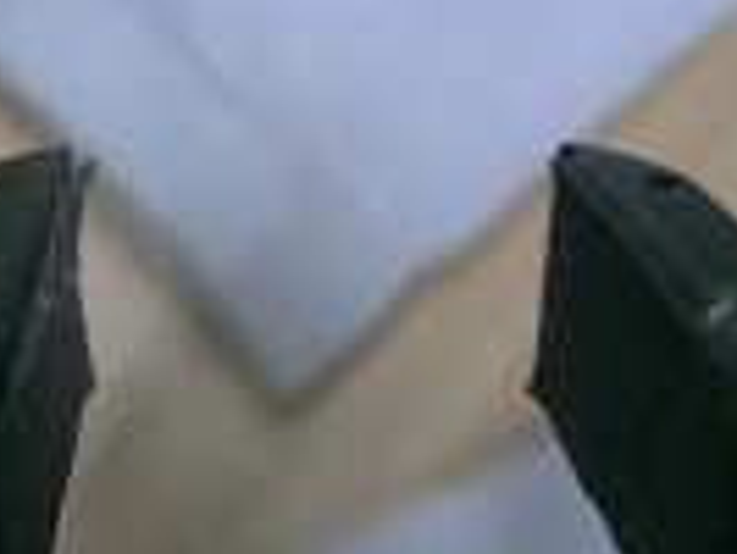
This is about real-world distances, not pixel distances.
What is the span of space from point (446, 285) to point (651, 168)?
2.00 inches

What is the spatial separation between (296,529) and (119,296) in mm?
33

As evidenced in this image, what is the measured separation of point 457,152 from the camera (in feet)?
0.49

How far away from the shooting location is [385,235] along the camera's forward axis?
0.477 feet

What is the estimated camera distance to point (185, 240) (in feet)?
0.46

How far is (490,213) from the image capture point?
148 millimetres

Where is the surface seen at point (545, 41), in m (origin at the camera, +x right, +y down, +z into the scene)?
(0.022, -0.030, 0.156)

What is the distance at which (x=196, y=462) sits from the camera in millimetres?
135

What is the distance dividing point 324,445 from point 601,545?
0.03 meters

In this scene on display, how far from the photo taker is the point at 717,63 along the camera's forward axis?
0.16 meters

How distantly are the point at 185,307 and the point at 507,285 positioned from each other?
1.50 inches

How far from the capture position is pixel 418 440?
14.0 centimetres

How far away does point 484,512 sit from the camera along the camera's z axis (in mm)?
138

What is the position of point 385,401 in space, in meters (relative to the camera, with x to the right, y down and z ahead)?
(0.001, 0.014, 0.140)

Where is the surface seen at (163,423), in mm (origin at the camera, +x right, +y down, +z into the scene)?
(-23, 16, 136)

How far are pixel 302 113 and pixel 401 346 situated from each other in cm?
3.1

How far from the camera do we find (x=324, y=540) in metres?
0.14
